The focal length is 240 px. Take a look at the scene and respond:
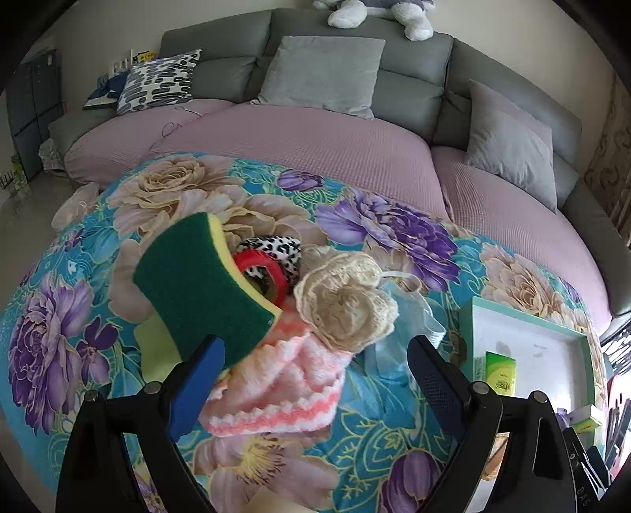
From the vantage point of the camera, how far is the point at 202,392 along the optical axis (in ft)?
0.269

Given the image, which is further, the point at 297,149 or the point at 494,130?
the point at 494,130

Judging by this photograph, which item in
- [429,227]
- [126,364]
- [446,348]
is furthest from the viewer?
[429,227]

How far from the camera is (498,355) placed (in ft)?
0.576

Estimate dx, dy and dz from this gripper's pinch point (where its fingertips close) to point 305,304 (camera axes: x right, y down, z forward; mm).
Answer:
(-6, -9, 57)

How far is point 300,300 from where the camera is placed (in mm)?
186

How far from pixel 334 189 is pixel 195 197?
0.661 feet

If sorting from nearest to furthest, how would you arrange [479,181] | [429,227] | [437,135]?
[429,227]
[479,181]
[437,135]

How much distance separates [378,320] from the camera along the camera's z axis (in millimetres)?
161

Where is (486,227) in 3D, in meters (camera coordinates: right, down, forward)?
(0.339, -0.086, 0.385)

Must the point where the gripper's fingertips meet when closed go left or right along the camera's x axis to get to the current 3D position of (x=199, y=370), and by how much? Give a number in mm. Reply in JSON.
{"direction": "left", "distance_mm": 45}

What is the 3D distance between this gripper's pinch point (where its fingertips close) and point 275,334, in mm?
53

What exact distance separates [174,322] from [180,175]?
304 mm

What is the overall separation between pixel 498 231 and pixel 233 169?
0.507 meters

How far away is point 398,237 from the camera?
0.295 metres

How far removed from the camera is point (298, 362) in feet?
0.544

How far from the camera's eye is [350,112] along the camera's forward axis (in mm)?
610

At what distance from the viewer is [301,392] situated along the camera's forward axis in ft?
0.490

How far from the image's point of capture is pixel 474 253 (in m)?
0.296

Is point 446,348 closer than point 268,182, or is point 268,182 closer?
point 446,348

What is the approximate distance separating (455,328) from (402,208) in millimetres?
197

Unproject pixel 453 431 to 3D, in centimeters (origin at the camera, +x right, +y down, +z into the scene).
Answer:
(5.0, 5.8, 6.2)

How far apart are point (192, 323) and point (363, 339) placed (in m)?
0.114

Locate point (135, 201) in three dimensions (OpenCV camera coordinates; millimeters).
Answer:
(-268, -106, 280)

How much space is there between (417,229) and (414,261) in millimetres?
63

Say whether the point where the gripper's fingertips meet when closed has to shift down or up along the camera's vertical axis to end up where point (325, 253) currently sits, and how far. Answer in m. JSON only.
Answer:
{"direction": "up", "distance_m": 0.050}

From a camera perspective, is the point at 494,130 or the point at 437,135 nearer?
the point at 494,130
